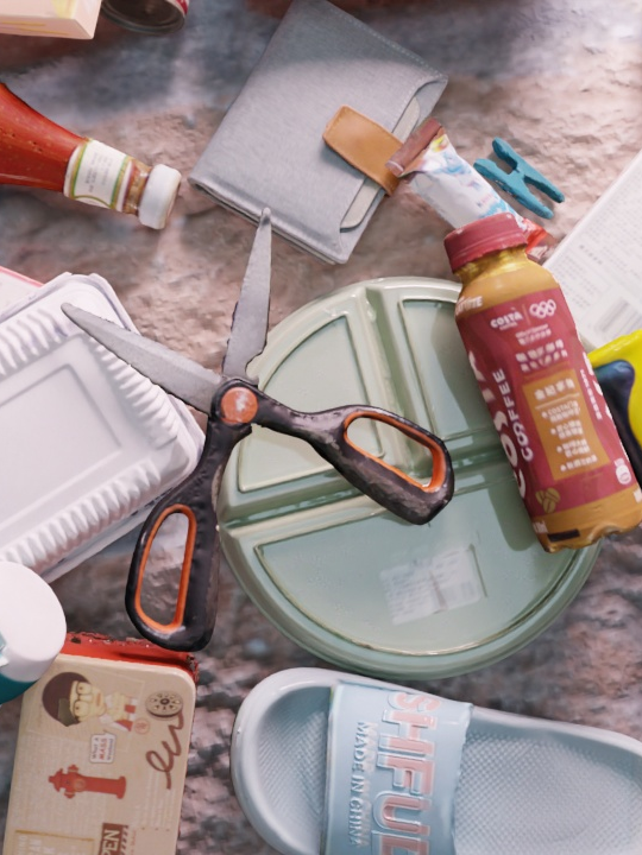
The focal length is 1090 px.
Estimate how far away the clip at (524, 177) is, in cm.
63.1
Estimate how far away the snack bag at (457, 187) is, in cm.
61.5
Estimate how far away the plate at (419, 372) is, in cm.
60.7
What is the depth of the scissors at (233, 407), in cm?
55.4
